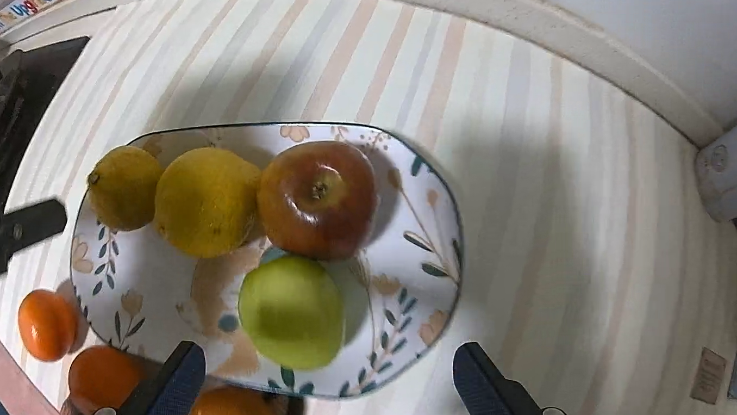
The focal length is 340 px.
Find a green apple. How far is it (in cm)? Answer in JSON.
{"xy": [292, 314], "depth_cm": 15.2}
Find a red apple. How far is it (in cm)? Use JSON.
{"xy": [318, 199], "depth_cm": 15.3}
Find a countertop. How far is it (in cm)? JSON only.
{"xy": [575, 210], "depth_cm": 19.2}
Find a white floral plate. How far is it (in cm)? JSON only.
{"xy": [417, 232], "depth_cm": 19.2}
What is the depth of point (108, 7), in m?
0.315
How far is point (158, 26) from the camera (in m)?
0.281
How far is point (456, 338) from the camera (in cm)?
19.2
